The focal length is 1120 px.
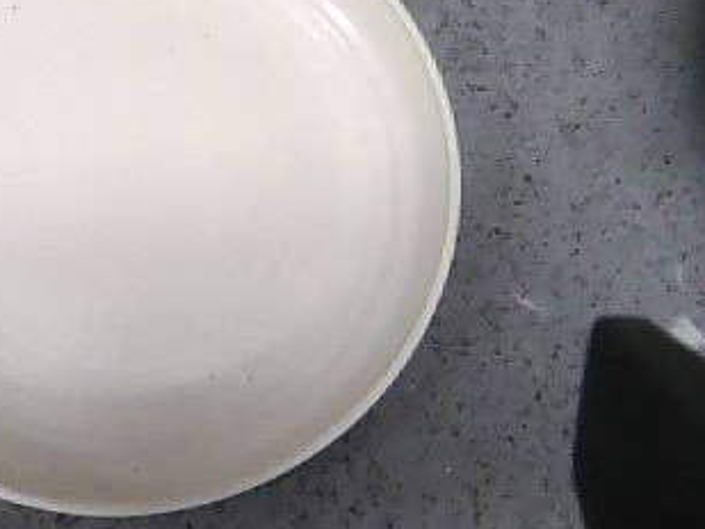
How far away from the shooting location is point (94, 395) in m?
0.32

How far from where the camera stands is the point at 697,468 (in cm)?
10.3

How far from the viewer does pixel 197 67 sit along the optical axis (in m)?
0.36

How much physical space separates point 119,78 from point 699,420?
27.8cm

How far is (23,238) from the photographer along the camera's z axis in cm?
33.3

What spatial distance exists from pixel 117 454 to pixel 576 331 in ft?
0.48

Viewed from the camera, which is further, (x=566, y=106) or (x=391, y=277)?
(x=566, y=106)

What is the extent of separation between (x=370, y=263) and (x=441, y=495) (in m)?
0.07

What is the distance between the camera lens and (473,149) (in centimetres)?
37.5

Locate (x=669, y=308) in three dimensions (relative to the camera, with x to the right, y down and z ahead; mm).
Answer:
(98, 13, 374)

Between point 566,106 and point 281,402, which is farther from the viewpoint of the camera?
point 566,106

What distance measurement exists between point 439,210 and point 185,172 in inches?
3.08

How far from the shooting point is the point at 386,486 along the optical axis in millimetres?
343

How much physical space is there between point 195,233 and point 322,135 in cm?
5.1

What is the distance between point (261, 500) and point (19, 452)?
0.232ft

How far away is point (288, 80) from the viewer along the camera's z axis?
35.9cm

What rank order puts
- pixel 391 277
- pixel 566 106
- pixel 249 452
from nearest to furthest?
pixel 249 452 → pixel 391 277 → pixel 566 106

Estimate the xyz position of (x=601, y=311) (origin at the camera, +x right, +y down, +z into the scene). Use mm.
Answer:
(77, 14, 370)

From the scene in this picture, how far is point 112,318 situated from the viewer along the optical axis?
331 millimetres

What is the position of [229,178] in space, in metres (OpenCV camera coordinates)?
(-0.038, -0.026, 0.349)

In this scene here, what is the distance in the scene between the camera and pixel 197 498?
30.3 cm

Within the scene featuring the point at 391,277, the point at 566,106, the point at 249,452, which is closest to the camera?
the point at 249,452

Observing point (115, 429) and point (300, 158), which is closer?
point (115, 429)
